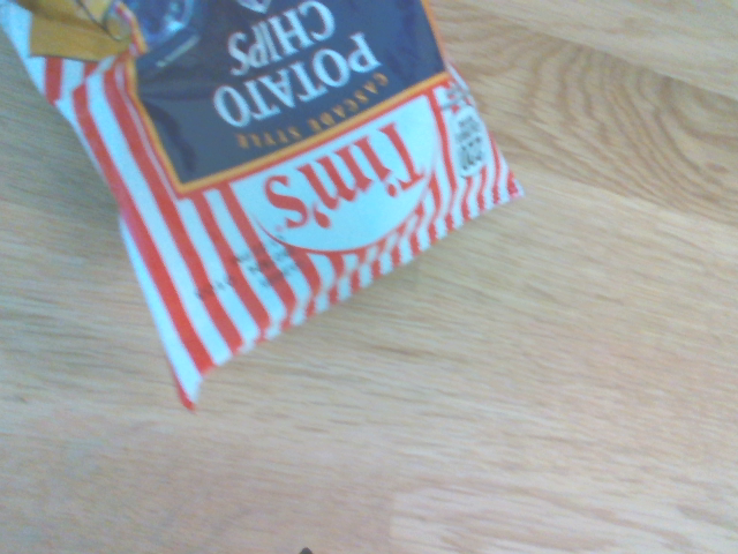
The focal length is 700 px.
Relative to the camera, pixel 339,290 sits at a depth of 18.6 centimeters.
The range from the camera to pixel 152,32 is 17.3 centimeters.
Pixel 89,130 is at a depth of 16.2 centimeters.
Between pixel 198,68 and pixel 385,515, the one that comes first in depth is pixel 198,68.
